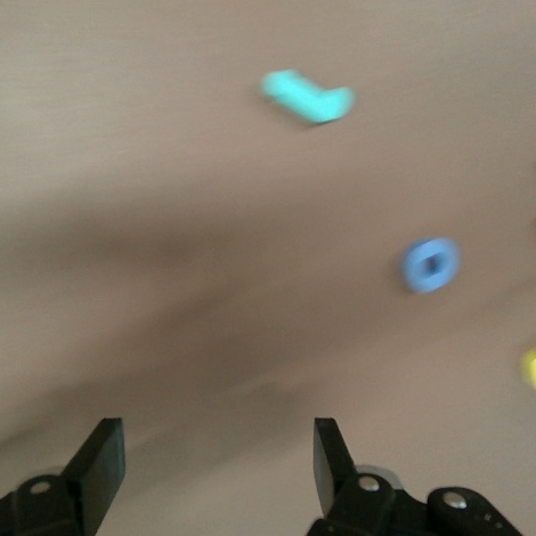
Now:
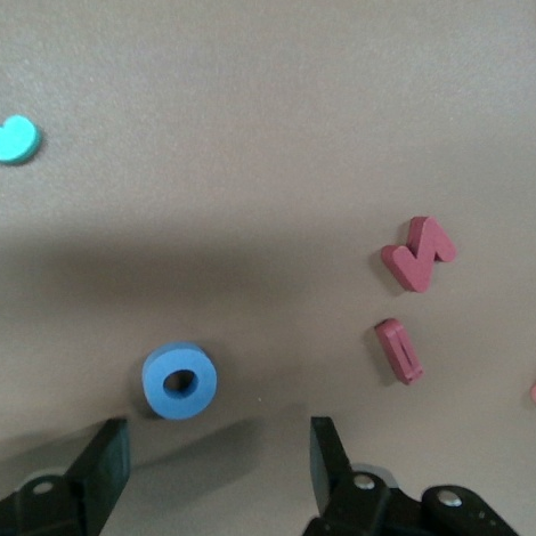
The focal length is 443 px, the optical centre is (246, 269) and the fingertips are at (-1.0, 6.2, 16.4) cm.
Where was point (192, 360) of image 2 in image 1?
[441, 247]
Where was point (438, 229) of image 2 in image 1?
out of view
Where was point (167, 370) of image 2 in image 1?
[423, 255]
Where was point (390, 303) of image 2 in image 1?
out of view
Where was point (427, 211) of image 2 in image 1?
out of view
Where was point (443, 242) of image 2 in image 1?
out of view
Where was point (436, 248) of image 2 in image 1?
out of view
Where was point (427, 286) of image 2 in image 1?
out of view
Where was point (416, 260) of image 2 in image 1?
out of view
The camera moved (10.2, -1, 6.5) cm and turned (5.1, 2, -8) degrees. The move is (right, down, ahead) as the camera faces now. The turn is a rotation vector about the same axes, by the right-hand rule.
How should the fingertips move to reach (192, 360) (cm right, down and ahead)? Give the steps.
In image 1: (441, 247)
Lens distortion: small
With the camera's turn undone = (441, 247) rotated by (-5.1, -2, 8) degrees = (422, 312)
Parallax in x = 422 - 192 = 230 px
Pixels from centre = 422 - 246 = 176 px
Depth = (focal length * move right - pixels from centre * move ahead) / parallax = (443 * 10.2 - 176 * 6.5) / 230 = (4518.6 - 1144) / 230 = 3374.6 / 230 = 14.7 cm
Right of the camera = (x - centre x) * depth / focal length = (192 - 246) * 14.7 / 443 = -1.8 cm
Down from the camera = (y - centre y) * depth / focal length = (360 - 269) * 14.7 / 443 = 3.0 cm
From the fingertips = (right, down, depth) - fingertips = (-1.8, 3.0, 14.7) - (-1.0, 6.2, 16.4) = (-0.8, -3.2, -1.7) cm
Would closing now pinch that exact spot? no
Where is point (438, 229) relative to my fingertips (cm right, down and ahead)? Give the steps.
In image 1: out of view, so can't triangulate
Depth by eye ≈ 17.2 cm
Right of the camera = (x - centre x) * depth / focal length = (438 - 246) * 17.2 / 443 = 7.5 cm
Down from the camera = (y - centre y) * depth / focal length = (229 - 269) * 17.2 / 443 = -1.6 cm
From the fingertips = (right, down, depth) - fingertips = (7.5, -1.6, 17.2) - (-1.0, 6.2, 16.4) = (8.5, -7.8, 0.8) cm
Would closing now pinch that exact spot? no
